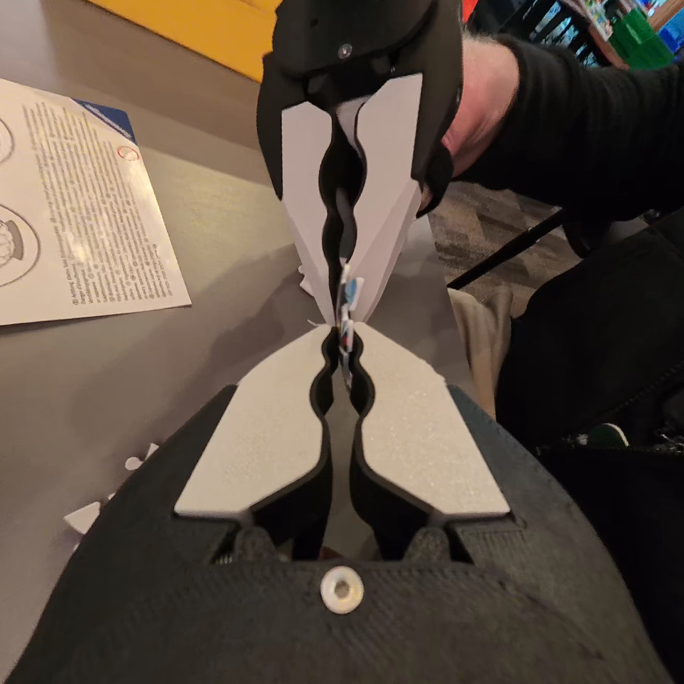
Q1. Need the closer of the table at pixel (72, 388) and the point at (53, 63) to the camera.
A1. table at pixel (72, 388)

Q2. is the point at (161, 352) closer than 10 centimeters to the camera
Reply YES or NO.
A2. NO

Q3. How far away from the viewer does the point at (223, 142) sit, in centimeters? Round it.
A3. 27

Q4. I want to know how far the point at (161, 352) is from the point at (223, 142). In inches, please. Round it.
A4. 7

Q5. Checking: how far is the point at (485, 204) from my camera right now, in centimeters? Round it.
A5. 203

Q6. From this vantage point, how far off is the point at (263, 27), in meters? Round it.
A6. 0.28

